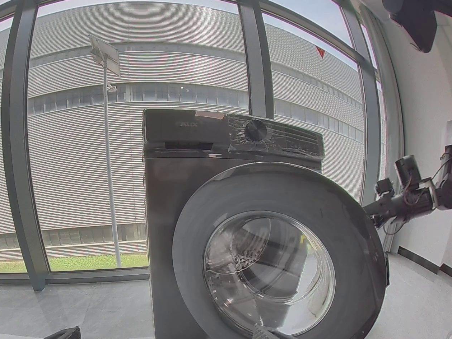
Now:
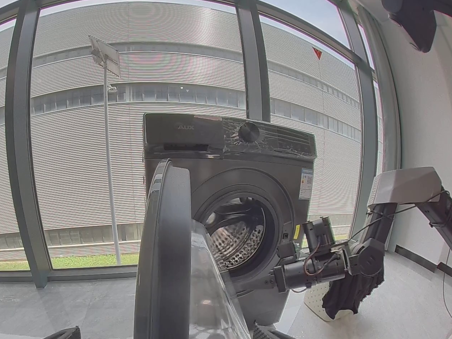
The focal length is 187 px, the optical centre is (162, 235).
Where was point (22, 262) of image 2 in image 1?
[22, 263]
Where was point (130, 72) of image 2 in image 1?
[131, 72]
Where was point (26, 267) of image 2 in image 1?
[24, 269]
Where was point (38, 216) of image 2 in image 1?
[35, 217]
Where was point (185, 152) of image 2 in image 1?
[188, 150]
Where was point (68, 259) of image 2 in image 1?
[67, 259]
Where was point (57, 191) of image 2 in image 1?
[57, 191]
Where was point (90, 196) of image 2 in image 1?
[89, 197]
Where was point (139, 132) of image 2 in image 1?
[139, 132]
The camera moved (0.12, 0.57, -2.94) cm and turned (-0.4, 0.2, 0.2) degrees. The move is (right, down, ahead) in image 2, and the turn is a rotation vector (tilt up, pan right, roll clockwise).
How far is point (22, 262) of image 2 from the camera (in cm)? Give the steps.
In image 1: (22, 263)
Lens distortion: too large to triangulate
Depth ≈ 118.4 cm
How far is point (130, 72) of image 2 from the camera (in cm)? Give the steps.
In image 1: (131, 72)
Lens distortion: too large to triangulate
Depth ≈ 86.9 cm
